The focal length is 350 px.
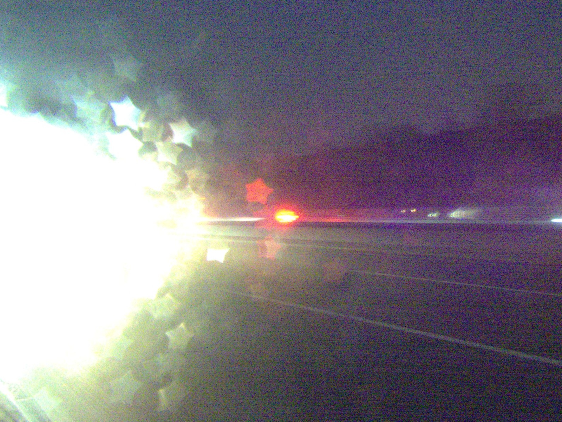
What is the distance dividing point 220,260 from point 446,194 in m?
33.9

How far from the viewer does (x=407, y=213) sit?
3790 centimetres

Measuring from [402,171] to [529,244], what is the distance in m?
32.9

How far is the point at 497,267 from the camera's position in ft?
32.1

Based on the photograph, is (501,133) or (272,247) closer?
(272,247)

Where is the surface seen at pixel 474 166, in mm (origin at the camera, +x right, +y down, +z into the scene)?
(22150, -4935, 39730)

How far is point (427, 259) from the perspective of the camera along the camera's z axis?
41.4 ft

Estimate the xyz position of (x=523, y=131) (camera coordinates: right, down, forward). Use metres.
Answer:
(28.35, -8.99, 40.40)

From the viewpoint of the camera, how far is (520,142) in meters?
40.6

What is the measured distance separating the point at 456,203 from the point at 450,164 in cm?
624

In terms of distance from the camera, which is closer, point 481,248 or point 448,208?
point 481,248

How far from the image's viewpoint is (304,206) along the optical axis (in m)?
52.2

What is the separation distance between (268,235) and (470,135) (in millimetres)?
36499

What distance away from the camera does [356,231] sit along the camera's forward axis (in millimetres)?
15193

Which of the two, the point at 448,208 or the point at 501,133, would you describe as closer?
the point at 448,208

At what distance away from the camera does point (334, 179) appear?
52.7 m

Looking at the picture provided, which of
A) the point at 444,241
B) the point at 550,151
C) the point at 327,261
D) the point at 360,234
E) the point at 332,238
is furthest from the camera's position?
the point at 550,151

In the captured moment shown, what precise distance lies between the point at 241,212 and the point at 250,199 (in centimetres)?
309

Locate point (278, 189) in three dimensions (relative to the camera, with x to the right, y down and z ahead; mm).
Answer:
(-348, -3413, 58211)

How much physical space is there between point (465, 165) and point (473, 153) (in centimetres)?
416

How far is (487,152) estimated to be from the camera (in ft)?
140

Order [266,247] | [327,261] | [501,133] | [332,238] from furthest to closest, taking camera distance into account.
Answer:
1. [501,133]
2. [266,247]
3. [332,238]
4. [327,261]

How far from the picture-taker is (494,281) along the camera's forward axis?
25.6 ft
